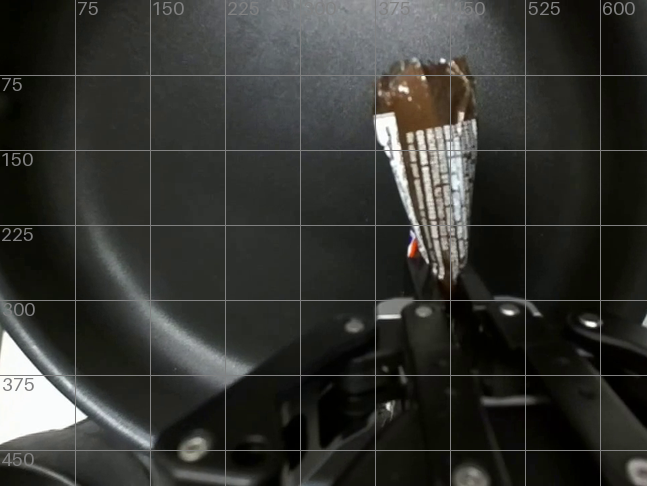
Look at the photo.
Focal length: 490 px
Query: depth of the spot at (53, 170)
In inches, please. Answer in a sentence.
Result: The z-distance from the camera to the spot at (53, 170) is 9.6 inches.
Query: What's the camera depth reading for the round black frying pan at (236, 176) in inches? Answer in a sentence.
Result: The round black frying pan at (236, 176) sits 9.5 inches from the camera.
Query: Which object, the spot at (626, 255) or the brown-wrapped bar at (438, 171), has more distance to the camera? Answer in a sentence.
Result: Of the spot at (626, 255) and the brown-wrapped bar at (438, 171), the more distant from the viewpoint is the spot at (626, 255).
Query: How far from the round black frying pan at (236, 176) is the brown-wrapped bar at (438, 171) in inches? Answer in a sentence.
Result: A string stretched from the brown-wrapped bar at (438, 171) to the round black frying pan at (236, 176) would measure 5.0 inches.
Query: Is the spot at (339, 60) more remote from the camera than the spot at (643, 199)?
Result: Yes
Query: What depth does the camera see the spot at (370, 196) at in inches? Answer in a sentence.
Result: In camera coordinates, the spot at (370, 196) has a depth of 9.0 inches.
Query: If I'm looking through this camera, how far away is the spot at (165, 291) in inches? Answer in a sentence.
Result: Along the camera's viewing axis, the spot at (165, 291) is 10.5 inches out.
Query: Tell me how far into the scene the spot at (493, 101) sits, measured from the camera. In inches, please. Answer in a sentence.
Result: The spot at (493, 101) appears at a camera distance of 8.0 inches.
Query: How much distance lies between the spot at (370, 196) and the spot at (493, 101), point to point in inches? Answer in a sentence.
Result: Measured in 3D, the distance from the spot at (370, 196) to the spot at (493, 101) is 2.6 inches.
